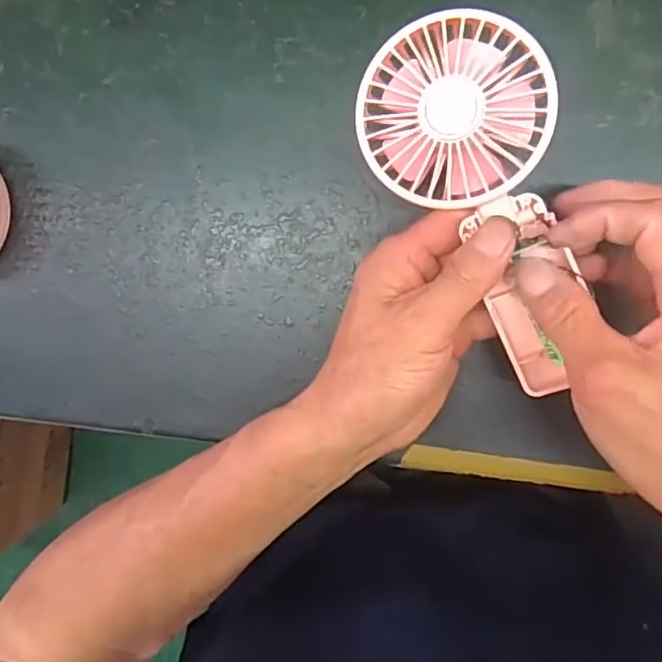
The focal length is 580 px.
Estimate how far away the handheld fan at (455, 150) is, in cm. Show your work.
Opposite edges: (470, 8), (528, 396)
Physical size ≈ 18.6 cm
Size in the image = √((528 - 470)² + (396 - 8)²) = 392 px
Distance from the camera = focal length × physical size / size in the image = 580 × 18.6 / 392 = 27.5 cm
